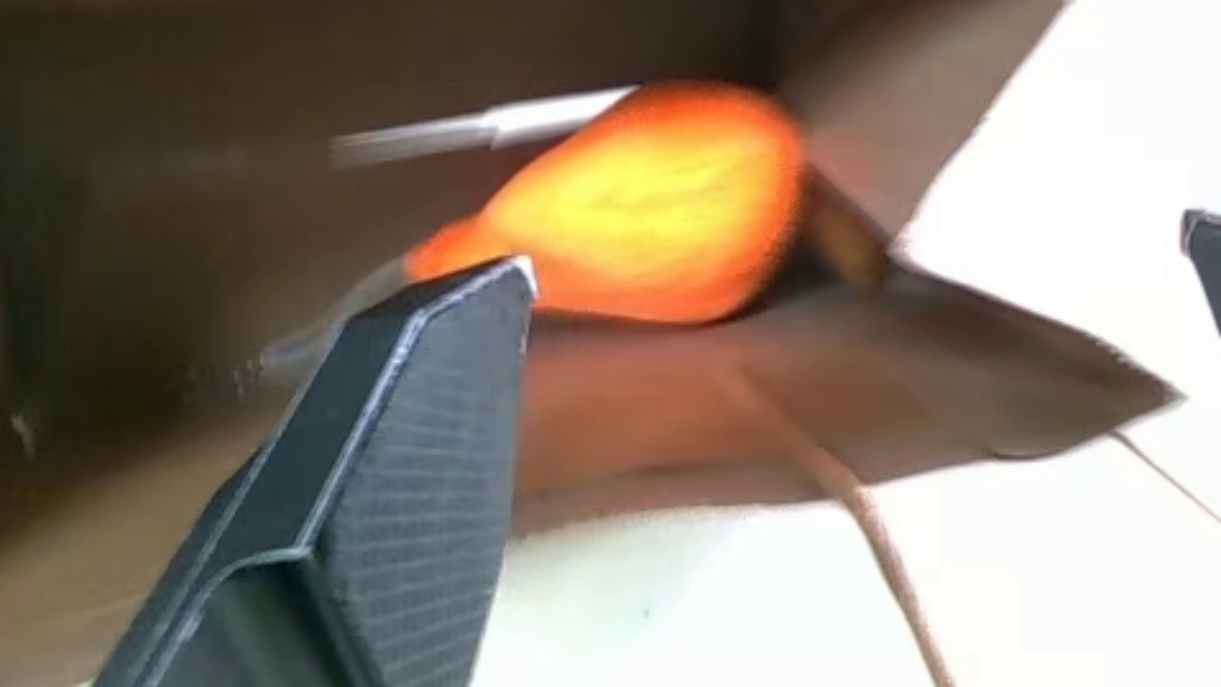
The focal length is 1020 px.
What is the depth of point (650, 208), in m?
0.203
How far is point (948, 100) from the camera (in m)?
0.197
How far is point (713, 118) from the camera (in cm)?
21.3
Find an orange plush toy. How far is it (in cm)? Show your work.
Pixel: (644, 205)
Edge pixels: (602, 318), (611, 109)
Span in pixels = sqrt((611 - 602)^2 + (318 - 109)^2) = 209 px
Actual span: about 4.4 cm
Depth = focal length * actual span / span in pixels = 1020 * 4.4 / 209 = 21.5 cm
